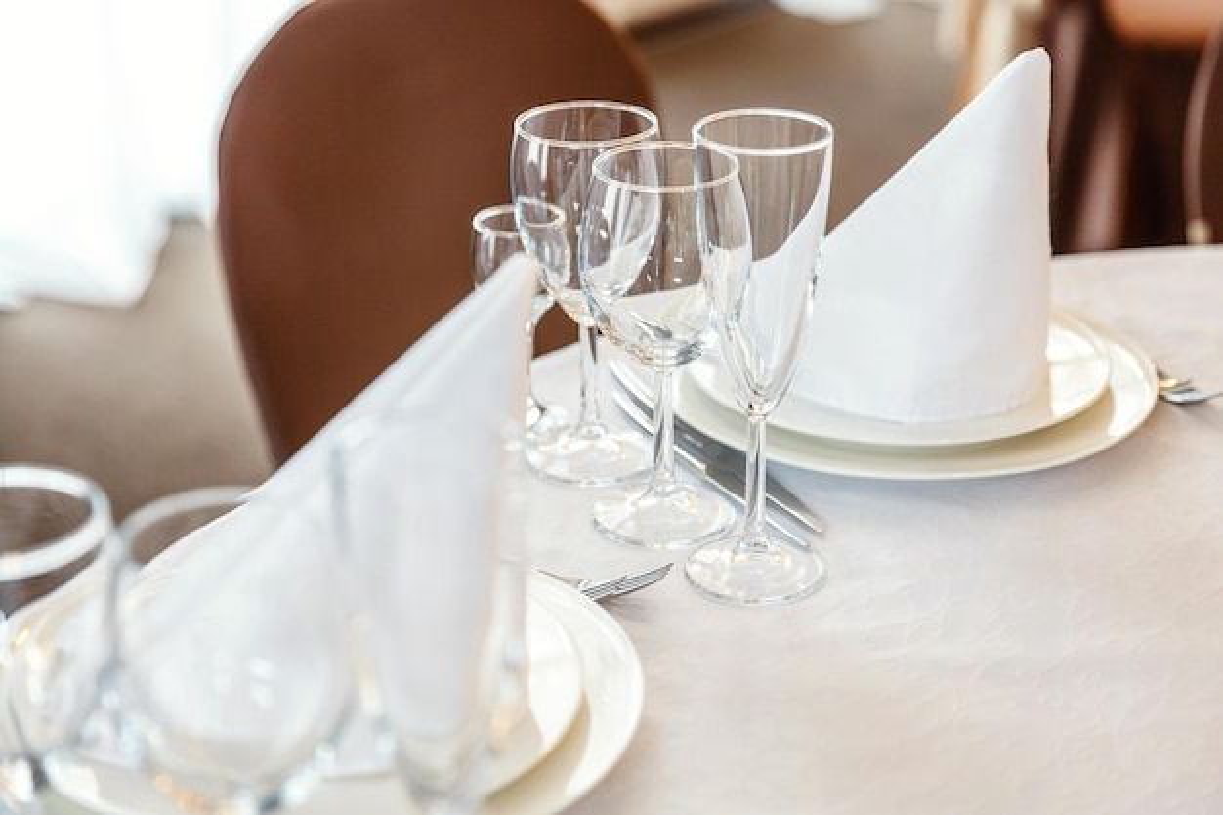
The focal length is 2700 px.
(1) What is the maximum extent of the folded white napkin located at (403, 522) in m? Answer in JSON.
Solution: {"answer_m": 0.19}
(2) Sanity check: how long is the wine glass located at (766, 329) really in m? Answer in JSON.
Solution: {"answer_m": 0.23}
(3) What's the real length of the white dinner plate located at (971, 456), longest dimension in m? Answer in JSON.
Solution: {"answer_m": 0.23}
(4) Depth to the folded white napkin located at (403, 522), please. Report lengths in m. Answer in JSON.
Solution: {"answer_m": 0.98}
